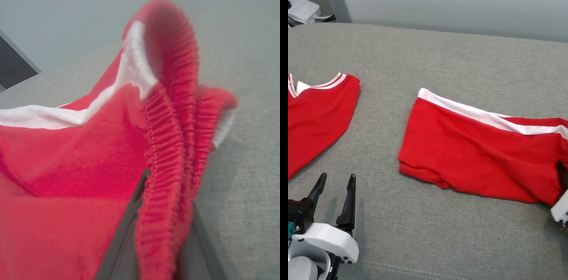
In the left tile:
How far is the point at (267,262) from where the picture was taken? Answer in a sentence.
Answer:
The distance from the camera to the point at (267,262) comes out to 0.072 meters.
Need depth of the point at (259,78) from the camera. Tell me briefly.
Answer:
The point at (259,78) is at a depth of 0.123 meters.
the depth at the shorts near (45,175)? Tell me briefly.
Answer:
The depth of the shorts near (45,175) is 0.132 meters.
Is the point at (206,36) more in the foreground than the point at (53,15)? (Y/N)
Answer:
Y
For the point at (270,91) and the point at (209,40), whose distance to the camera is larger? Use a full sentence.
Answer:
In terms of distance to the camera, between the point at (270,91) and the point at (209,40) the larger belongs to the point at (209,40).
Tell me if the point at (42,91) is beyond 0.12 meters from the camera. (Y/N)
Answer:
Y
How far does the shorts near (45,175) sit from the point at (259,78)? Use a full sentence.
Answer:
The direct distance between the point at (259,78) and the shorts near (45,175) works out to 0.158 meters.
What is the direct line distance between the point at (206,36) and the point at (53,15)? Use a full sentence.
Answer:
From the point at (206,36) to the point at (53,15) it is 0.533 meters.
